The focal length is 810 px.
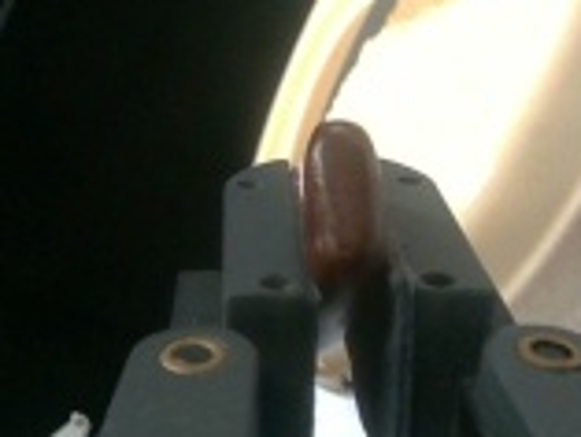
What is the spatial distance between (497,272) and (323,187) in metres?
0.096

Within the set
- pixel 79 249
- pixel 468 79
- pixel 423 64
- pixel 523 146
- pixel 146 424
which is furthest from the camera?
pixel 79 249

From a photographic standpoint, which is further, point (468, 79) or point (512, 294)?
point (468, 79)

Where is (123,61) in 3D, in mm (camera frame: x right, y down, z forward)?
(-265, -251, 1260)

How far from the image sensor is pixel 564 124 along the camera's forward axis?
6.57 inches

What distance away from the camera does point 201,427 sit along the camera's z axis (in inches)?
2.48

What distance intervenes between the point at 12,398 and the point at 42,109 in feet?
1.421

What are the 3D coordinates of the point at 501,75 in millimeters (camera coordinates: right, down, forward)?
(46, -32, 179)

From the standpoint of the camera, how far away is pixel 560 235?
174 mm

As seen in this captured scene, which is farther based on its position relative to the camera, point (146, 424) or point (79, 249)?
point (79, 249)

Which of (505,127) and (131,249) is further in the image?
(131,249)

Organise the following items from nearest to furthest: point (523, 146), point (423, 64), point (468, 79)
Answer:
point (523, 146) < point (468, 79) < point (423, 64)

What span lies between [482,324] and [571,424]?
0.68 inches

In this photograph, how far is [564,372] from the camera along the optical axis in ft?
0.231

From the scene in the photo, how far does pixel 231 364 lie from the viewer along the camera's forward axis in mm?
71

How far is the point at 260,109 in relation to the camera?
134.5 cm

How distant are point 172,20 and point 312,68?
3.339 ft

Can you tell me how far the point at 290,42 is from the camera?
1.374 meters

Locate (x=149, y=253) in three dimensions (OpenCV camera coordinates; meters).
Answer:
(-0.222, 0.054, 1.264)

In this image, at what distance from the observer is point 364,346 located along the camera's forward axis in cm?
9.2

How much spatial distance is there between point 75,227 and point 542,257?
3.653ft

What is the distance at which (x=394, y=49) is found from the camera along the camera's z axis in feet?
0.973
